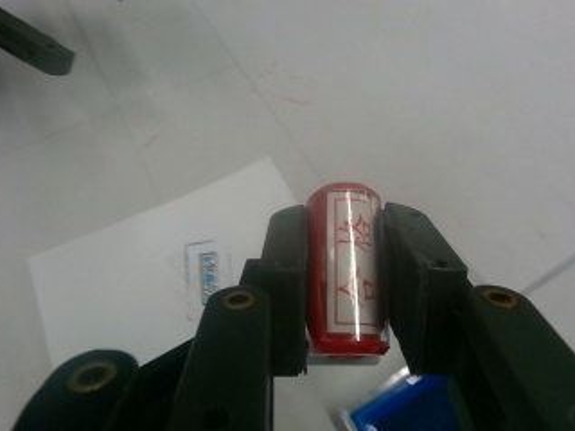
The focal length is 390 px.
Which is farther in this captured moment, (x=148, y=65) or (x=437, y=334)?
(x=148, y=65)

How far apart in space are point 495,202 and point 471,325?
0.609 ft

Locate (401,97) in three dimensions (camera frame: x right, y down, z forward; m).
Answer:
(0.080, -0.083, 0.270)

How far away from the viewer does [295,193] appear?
23.5cm

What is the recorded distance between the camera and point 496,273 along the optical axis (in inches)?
7.94

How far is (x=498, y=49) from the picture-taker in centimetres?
29.1

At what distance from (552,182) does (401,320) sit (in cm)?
20.6

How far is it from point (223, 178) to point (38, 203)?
112 millimetres

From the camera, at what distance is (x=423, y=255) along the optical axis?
2.96 inches

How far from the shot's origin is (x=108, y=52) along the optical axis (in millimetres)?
309

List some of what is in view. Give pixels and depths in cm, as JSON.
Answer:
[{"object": "blue box", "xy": [410, 408], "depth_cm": 16.0}, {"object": "stamp", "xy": [344, 270], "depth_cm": 8.9}]

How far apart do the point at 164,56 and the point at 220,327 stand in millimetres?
291

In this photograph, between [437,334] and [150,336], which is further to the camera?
[150,336]

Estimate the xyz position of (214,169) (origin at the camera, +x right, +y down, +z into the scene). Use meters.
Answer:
(-0.045, -0.029, 0.248)

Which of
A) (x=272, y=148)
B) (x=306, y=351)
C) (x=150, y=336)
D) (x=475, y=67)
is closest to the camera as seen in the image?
(x=306, y=351)

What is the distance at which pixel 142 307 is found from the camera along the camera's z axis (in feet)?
0.671

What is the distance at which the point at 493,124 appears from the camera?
0.254m

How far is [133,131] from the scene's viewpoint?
0.877 feet
